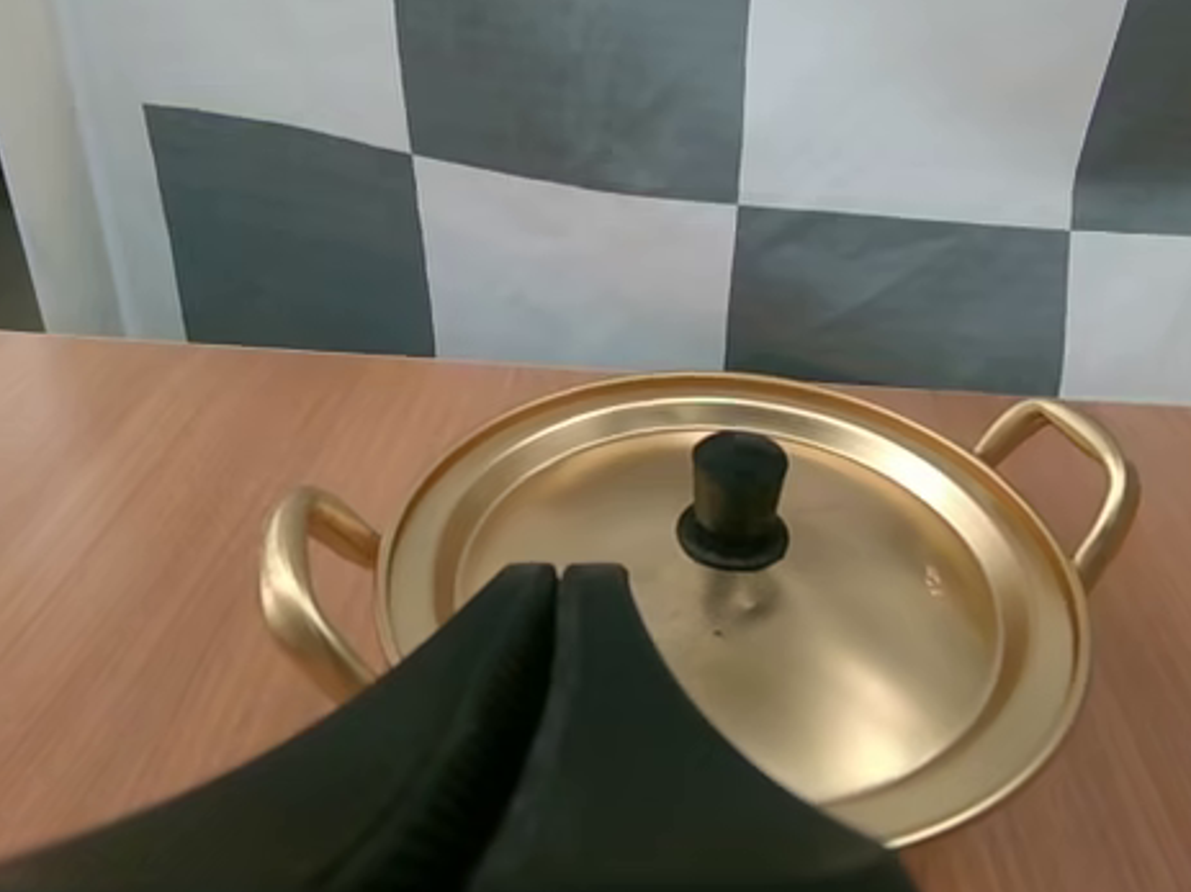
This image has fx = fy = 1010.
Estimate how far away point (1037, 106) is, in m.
0.44
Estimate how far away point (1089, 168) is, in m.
0.45
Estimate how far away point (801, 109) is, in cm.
44.3
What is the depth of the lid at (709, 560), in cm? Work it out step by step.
Actual size: about 16.8 cm
Edge pixels: (444, 461), (1080, 699)
Size in the image = sqrt((1080 - 444)^2 + (699 - 461)^2) = 679 px
Depth = focal length * actual size / size in the image = 1010 * 16.8 / 679 = 25.0 cm
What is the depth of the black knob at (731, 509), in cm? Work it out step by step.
Actual size: about 3.3 cm
Edge pixels: (730, 569), (734, 433)
Size in the image = sqrt((734 - 730)^2 + (569 - 433)^2) = 136 px
Depth = focal length * actual size / size in the image = 1010 * 3.3 / 136 = 24.5 cm
